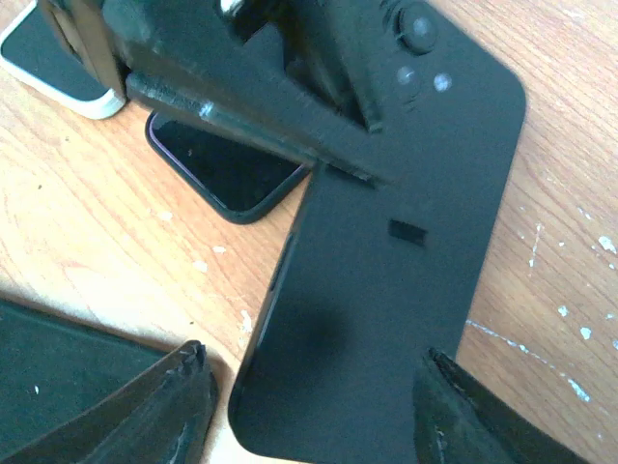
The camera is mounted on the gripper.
(1) Holding the gripper in place, would the black phone seen at (x=217, y=174) need a rightward shift to come in line with it?
Solution: Yes
(2) As the image shows it, is the white-rimmed phone seen at (x=48, y=58) left or right of the black phone seen at (x=217, y=174)?
Solution: left
(3) Image-space vertical direction needed to move the black phone seen at (x=217, y=174) onto the white-rimmed phone seen at (x=48, y=58): up or down?
Solution: up
